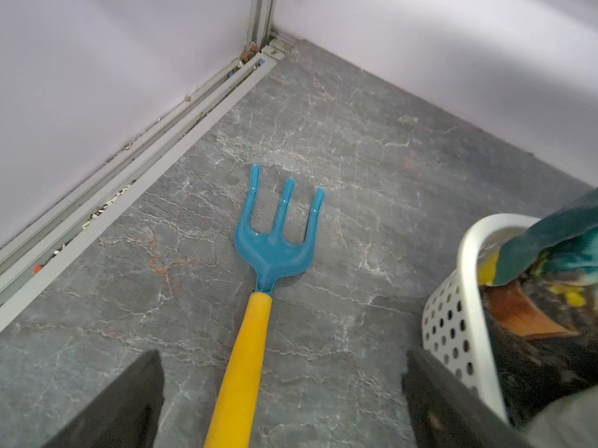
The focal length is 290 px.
Operator: Which direction, left or right, aligns the end effector with the white basket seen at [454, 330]?
A: left
B: right
Robot: B
Operator: Give me the range from the camera to the white basket.
A: 34 cm
B: 19 cm
Robot: B
